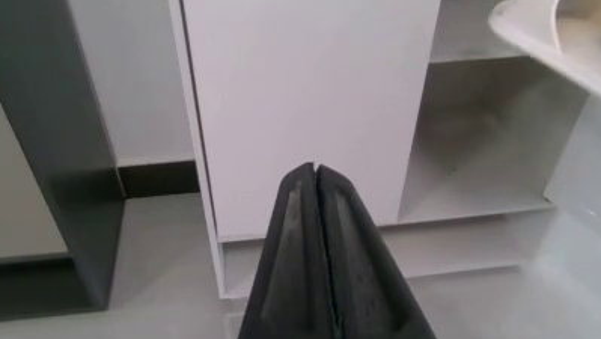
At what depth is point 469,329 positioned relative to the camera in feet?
1.750

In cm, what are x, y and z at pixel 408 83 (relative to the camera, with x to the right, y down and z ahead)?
(8.5, -6.7, 39.9)

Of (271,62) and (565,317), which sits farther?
(565,317)

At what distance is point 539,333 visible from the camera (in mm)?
531

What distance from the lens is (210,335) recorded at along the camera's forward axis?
20.57 inches

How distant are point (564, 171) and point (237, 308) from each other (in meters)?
0.375

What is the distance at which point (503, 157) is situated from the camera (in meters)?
0.568

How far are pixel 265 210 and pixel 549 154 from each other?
0.966 ft

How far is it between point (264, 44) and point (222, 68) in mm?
37

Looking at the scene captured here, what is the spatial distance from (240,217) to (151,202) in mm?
241

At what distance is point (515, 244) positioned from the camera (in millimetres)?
587

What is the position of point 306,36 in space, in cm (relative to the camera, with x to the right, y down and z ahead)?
(0.4, -9.5, 36.3)

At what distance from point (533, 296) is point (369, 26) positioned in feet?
1.271

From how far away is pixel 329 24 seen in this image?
1.179ft

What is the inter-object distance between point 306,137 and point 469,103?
0.311 metres

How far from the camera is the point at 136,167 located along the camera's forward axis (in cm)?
66.4

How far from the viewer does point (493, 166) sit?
559 mm

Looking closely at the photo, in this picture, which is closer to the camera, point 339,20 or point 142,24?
point 339,20

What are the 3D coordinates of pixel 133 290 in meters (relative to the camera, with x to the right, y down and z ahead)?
(-0.198, 0.143, 0.564)

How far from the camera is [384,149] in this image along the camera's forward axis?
17.27 inches

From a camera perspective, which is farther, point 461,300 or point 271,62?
point 461,300
